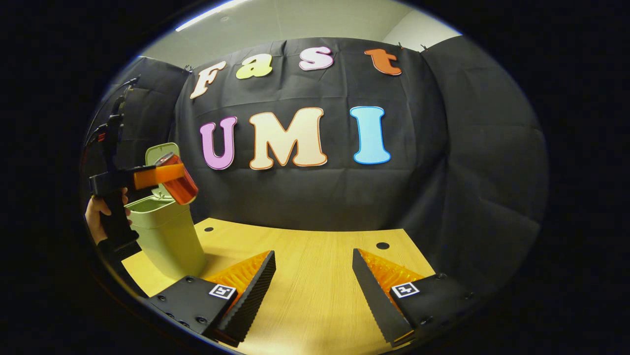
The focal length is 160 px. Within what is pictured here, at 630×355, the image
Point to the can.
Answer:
(178,183)

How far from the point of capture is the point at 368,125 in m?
0.65

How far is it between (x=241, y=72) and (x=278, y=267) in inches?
47.44

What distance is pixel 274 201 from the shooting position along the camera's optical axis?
2.455ft

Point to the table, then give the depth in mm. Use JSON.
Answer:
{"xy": [305, 296], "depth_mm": 333}

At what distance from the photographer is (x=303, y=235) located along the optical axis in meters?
0.69

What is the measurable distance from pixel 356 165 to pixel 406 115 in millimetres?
403

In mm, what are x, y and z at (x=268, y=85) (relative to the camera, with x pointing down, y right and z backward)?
(-601, -255, -670)

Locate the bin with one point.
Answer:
(167, 236)

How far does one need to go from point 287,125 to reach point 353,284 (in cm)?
77.5

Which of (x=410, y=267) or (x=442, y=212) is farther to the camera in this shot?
(x=442, y=212)

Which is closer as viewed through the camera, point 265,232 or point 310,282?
point 310,282

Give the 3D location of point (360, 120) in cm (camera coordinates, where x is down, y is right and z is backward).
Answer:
(-32.5, 21.1, -65.3)

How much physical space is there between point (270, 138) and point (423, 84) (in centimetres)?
94.9

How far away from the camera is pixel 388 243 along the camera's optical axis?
0.58 metres

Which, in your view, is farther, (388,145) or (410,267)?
(388,145)

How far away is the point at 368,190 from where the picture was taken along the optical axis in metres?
0.69

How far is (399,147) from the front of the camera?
64.3 cm

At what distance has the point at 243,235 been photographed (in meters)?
0.66

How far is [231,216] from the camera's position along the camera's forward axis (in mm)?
794
